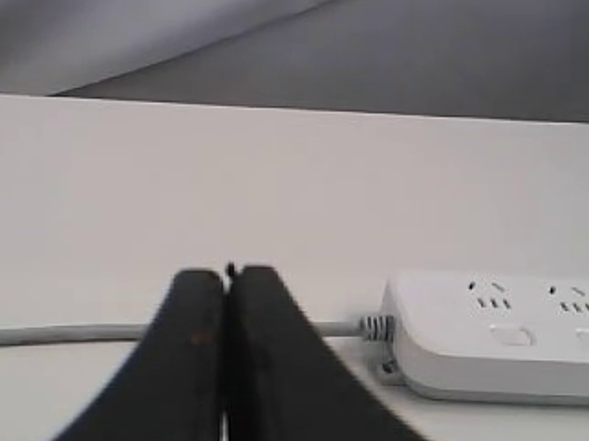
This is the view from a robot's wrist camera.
Depth ordering question: point x=313, y=37 in front of point x=260, y=277 relative to the camera?
No

Tell me the distance between point x=352, y=427 and point x=218, y=103. Report lengths in millimetres.
861mm

How far away does point x=52, y=114 sit from the point where this was shot (millimetres)?
642mm

